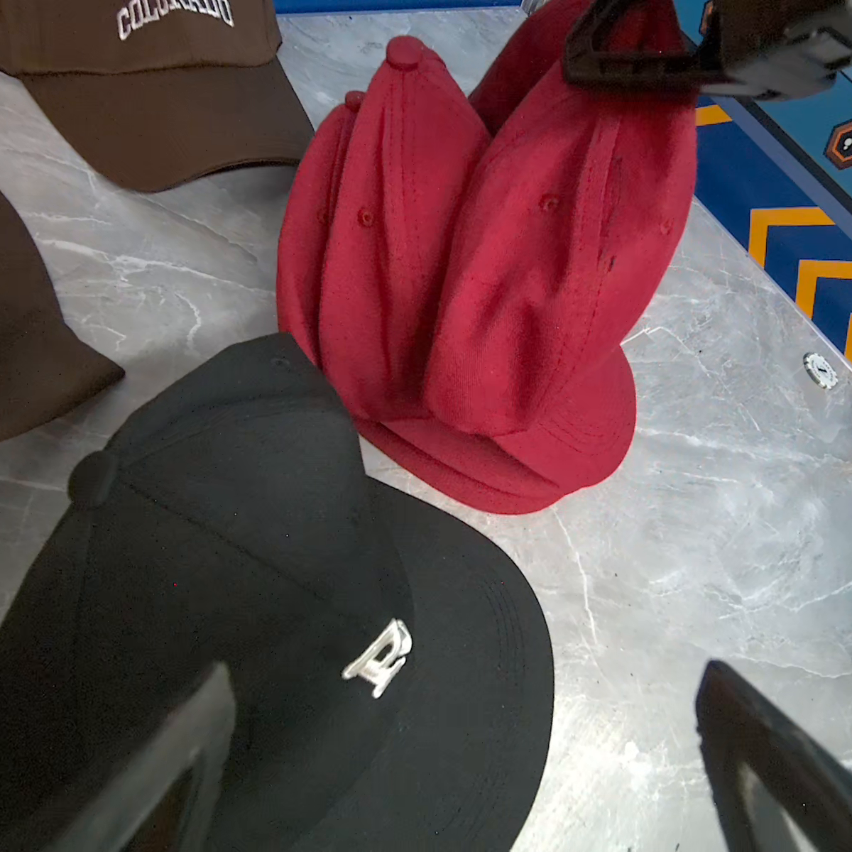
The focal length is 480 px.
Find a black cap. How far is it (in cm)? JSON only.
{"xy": [231, 548], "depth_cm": 14.3}
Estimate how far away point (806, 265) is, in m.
0.59
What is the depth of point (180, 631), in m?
0.14
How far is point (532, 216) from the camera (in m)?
0.19
